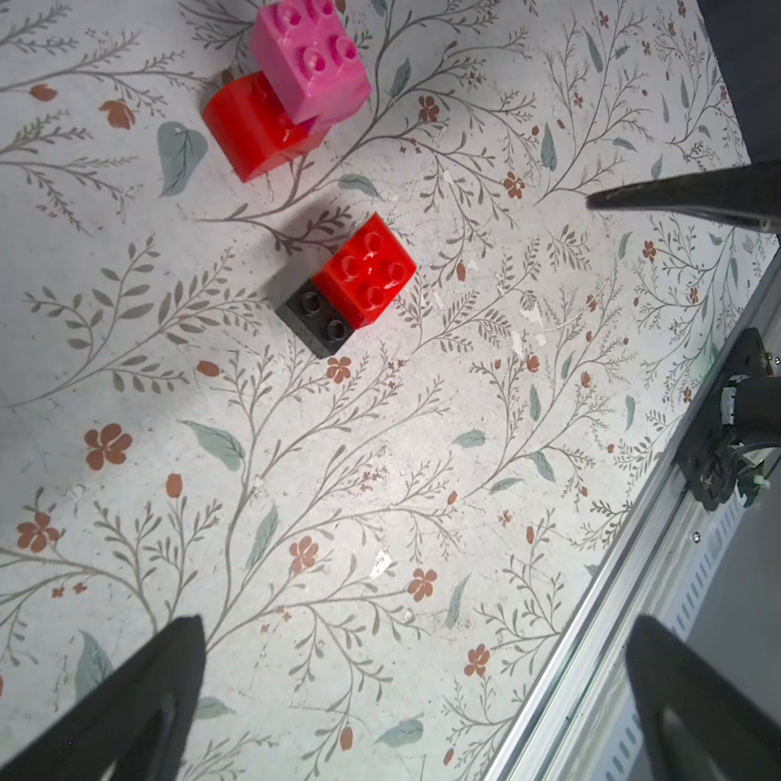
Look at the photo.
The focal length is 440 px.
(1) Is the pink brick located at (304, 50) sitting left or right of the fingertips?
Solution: left
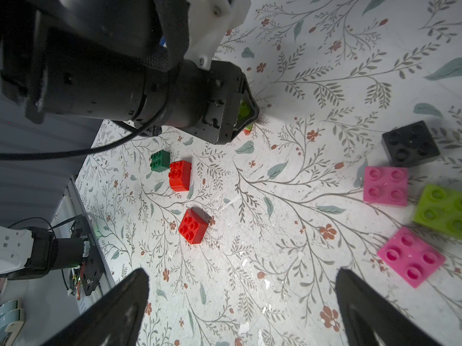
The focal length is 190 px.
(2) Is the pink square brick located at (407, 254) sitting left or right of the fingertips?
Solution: right
